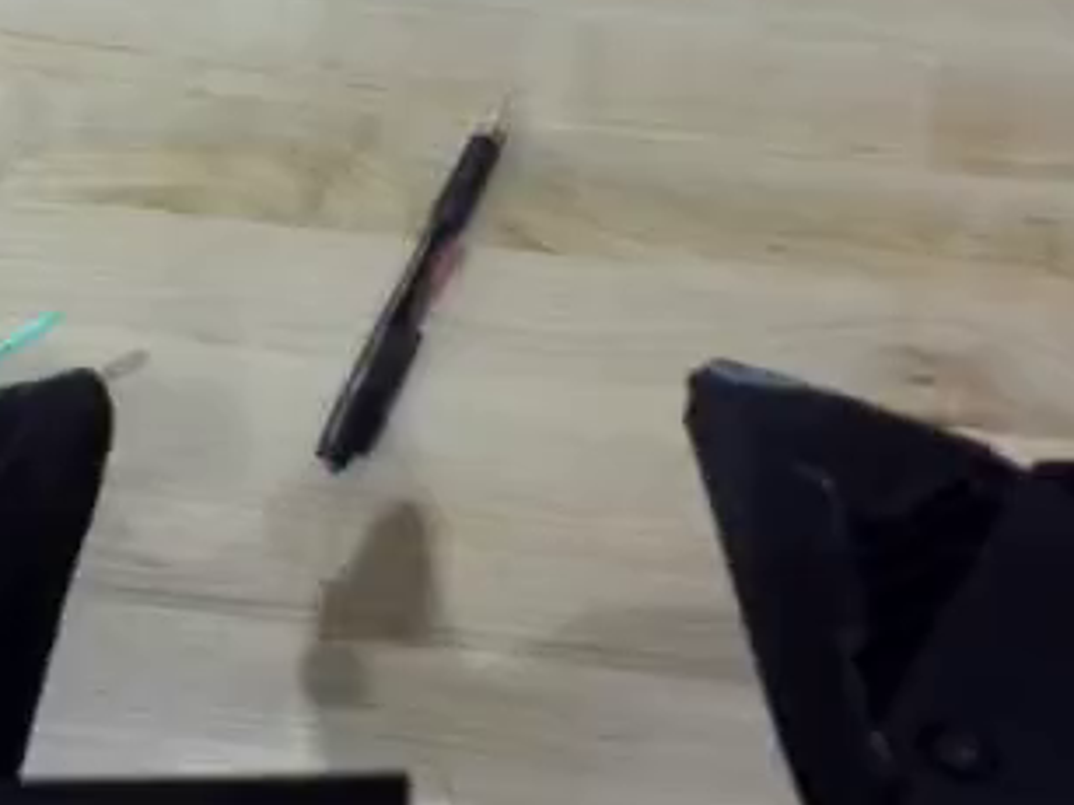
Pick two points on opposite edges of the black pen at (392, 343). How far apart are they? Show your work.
Real span ≈ 14.1 cm
Edges: (334, 470), (498, 114)
Span in pixels = √((498 − 334)² + (470 − 114)²) = 392 px
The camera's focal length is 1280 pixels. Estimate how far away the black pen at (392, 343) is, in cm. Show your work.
Distance from the camera = focal length × real span / span in pixels = 1280 × 14.1 / 392 = 46.0 cm
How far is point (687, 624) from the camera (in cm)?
41.1
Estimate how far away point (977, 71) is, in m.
0.46
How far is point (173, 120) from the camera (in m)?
0.47
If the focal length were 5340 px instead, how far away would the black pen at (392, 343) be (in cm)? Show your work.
Distance from the camera = focal length × real span / span in pixels = 5340 × 14.1 / 392 = 192.1 cm
